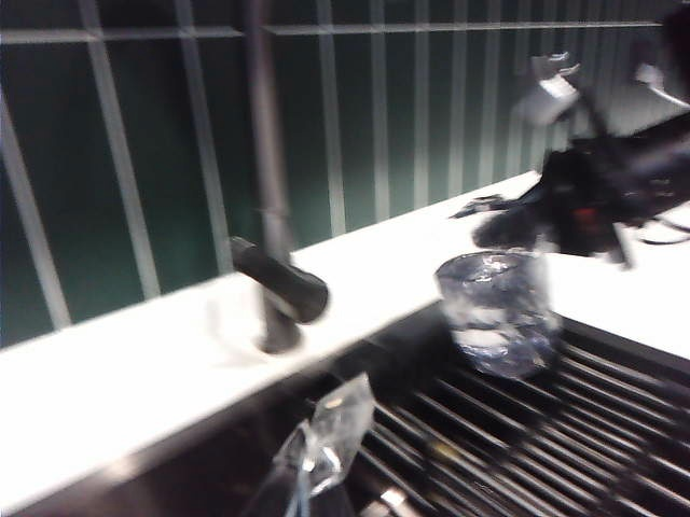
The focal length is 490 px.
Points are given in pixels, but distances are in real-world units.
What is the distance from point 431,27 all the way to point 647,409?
49.1 centimetres

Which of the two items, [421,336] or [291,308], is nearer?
[291,308]

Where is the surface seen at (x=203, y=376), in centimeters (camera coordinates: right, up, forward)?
(-13.7, -10.6, 44.6)

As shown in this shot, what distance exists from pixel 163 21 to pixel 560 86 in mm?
317

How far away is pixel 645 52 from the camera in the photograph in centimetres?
104.9

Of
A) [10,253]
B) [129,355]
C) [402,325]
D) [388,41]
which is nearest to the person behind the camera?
[10,253]

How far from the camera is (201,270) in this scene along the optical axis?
1.619 ft

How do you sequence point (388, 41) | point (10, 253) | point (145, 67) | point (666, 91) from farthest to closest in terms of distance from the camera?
point (666, 91) > point (388, 41) > point (145, 67) > point (10, 253)

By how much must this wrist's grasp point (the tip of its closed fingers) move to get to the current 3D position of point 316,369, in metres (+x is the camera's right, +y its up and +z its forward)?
(-0.025, -0.061, 0.345)

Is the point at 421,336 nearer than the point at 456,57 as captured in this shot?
Yes

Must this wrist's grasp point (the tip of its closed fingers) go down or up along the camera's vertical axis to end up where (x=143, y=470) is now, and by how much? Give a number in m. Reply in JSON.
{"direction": "down", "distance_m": 0.109}

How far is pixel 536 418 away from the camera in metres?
0.469

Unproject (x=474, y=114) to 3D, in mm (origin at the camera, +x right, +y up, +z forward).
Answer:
(178, 214, 723)

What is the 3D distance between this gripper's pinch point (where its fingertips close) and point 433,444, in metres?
0.294

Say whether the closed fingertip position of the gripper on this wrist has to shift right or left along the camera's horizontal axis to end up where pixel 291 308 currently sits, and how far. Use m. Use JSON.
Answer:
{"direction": "left", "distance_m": 0.043}

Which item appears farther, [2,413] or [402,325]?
[402,325]

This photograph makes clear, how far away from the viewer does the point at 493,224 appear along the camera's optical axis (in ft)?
1.266

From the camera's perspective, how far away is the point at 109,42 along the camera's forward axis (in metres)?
0.386

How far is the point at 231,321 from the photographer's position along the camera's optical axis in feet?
1.713

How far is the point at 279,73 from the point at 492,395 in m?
0.392

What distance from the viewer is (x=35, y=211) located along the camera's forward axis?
1.255 feet

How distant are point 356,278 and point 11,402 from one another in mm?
382

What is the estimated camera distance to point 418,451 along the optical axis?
37.5cm

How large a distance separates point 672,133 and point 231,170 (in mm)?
370

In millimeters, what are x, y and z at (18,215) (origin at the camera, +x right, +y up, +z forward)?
(-257, 34, 376)

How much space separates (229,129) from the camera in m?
0.473

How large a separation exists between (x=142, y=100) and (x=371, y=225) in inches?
12.44
